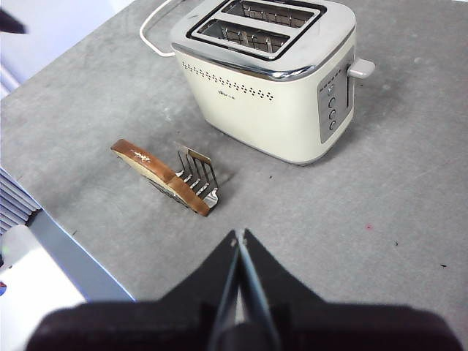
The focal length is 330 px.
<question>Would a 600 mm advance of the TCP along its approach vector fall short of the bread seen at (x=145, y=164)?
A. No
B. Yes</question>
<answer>A. No</answer>
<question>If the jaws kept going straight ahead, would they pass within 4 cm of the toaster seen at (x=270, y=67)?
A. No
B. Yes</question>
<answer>A. No</answer>
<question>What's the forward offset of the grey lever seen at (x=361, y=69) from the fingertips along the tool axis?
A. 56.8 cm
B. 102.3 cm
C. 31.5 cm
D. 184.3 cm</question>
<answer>C. 31.5 cm</answer>
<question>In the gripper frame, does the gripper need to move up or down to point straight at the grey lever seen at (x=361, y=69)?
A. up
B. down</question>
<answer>A. up</answer>
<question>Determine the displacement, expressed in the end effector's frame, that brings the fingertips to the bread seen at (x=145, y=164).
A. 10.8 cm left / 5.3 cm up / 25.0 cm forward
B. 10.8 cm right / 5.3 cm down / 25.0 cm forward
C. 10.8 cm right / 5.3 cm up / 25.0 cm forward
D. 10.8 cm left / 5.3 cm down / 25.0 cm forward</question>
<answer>D. 10.8 cm left / 5.3 cm down / 25.0 cm forward</answer>
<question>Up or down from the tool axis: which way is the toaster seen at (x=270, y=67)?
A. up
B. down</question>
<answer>A. up</answer>
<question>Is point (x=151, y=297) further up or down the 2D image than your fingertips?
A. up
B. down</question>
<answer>B. down</answer>
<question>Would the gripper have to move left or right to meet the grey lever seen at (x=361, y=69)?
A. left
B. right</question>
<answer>B. right</answer>
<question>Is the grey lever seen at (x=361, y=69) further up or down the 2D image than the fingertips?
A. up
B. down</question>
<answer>A. up</answer>
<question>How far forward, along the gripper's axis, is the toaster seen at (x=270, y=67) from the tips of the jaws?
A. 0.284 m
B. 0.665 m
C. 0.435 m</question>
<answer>A. 0.284 m</answer>
